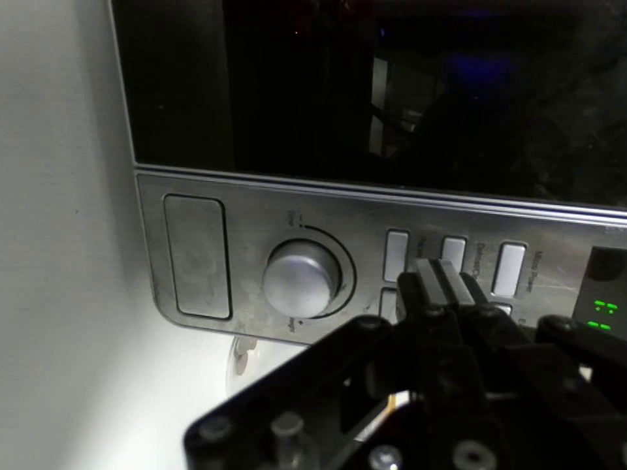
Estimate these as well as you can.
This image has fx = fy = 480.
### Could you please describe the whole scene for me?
A silver and black appliance that looks like a microwave is seen turned on its side in the view, with its control panel running below a dark, glossy door. A dark gripper reaches in from the bottom of the photo towards the controls. The surface to the left is plain and pale grey.

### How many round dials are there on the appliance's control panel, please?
There is one round dial.

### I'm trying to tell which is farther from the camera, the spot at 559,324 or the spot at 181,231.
The spot at 181,231

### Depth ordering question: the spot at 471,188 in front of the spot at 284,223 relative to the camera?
Yes

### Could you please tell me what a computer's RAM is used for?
RAM temporarily holds the data and programs that a computer is actively using.

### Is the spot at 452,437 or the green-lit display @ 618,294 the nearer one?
The spot at 452,437

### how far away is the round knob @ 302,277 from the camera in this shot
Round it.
19 cm

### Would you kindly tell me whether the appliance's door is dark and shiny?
Yes, it is.

